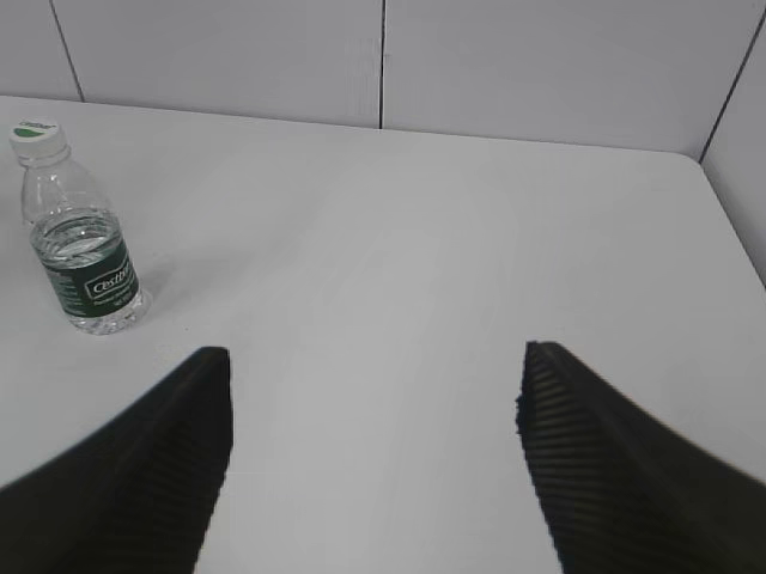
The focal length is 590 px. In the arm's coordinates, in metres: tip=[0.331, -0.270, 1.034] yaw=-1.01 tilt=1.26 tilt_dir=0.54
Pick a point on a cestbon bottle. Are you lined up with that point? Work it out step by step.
Cestbon bottle: pixel (83, 233)
Where the gripper would land if lowered vertically: below the image
Offset right in the image ~ -0.194 m
Offset up in the image ~ 0.260 m
Image right, in the arm's axes = (cos(yaw), sin(yaw)) = (cos(-1.01), sin(-1.01)) = (0.532, -0.847)
Image up, in the arm's axes = (-sin(yaw), cos(yaw)) = (0.847, 0.532)
Move = offset right * image right + offset up * image up = -0.194 * (0.532, -0.847) + 0.260 * (0.847, 0.532) = (0.117, 0.303) m
New position = tip + move = (0.331, -0.270) + (0.117, 0.303) = (0.448, 0.033) m
Distance to move = sqrt(0.117**2 + 0.303**2) = 0.325 m
Lined up (within 0.02 m)? 0.325 >= 0.02, so no
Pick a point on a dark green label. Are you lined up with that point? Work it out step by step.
Dark green label: pixel (99, 286)
Where the gripper would land if lowered vertically: below the image
Offset right in the image ~ -0.189 m
Offset up in the image ~ 0.251 m
Image right, in the arm's axes = (cos(yaw), sin(yaw)) = (cos(-1.01), sin(-1.01)) = (0.532, -0.847)
Image up, in the arm's axes = (-sin(yaw), cos(yaw)) = (0.847, 0.532)
Move = offset right * image right + offset up * image up = -0.189 * (0.532, -0.847) + 0.251 * (0.847, 0.532) = (0.112, 0.294) m
New position = tip + move = (0.331, -0.270) + (0.112, 0.294) = (0.443, 0.024) m
Distance to move = sqrt(0.112**2 + 0.294**2) = 0.315 m
Lined up (within 0.02 m)? 0.315 >= 0.02, so no
